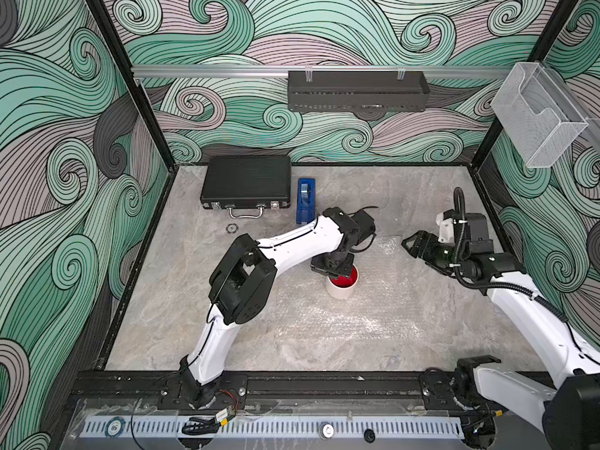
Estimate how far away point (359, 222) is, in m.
0.739
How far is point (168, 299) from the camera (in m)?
0.901
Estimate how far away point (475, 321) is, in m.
0.852
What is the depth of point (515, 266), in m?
0.568
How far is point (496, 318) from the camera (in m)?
0.864
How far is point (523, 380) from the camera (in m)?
0.551
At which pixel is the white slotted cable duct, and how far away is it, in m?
(233, 428), 0.708 m
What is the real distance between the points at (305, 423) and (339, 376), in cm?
12.3
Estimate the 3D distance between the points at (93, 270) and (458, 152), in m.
1.272
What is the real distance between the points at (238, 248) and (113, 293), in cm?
62.1
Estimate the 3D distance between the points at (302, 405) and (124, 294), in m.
0.610
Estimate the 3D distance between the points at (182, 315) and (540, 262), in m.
1.036
